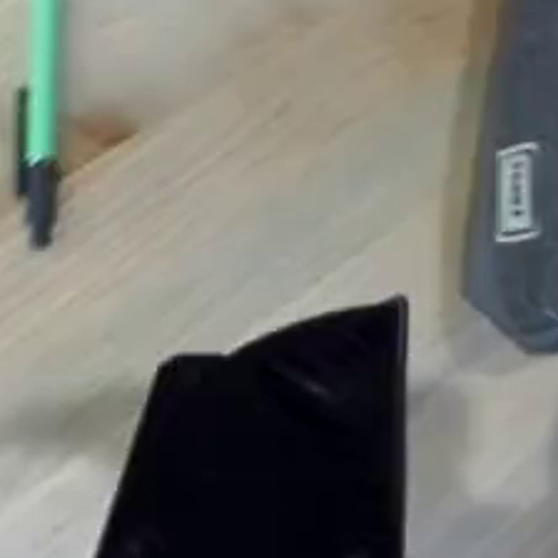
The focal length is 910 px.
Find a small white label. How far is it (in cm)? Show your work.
Location: (519, 227)
Edge pixels: (518, 145), (518, 242)
Size in pixels = 242 − 145 = 97 px
Physical size ≈ 3.6 cm
Depth = focal length × physical size / size in pixels = 910 × 3.6 / 97 = 33.8 cm
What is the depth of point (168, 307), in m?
0.35
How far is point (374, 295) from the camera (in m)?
0.37
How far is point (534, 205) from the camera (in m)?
0.33
